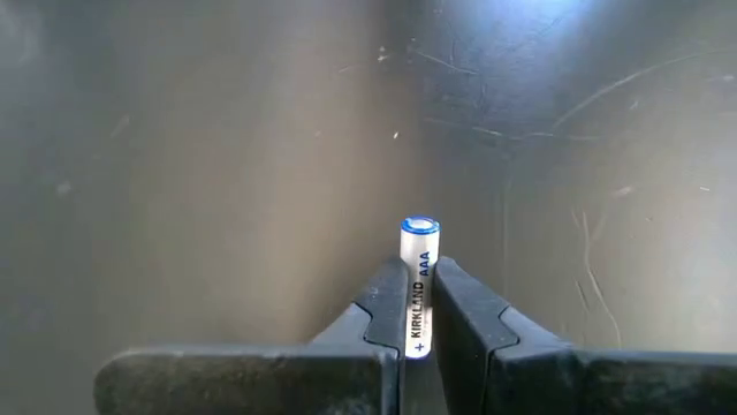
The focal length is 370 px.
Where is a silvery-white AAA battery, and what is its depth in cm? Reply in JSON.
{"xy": [420, 228], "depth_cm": 10.1}
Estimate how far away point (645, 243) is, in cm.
14.2
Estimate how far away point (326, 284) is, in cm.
12.9
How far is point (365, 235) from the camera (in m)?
0.135
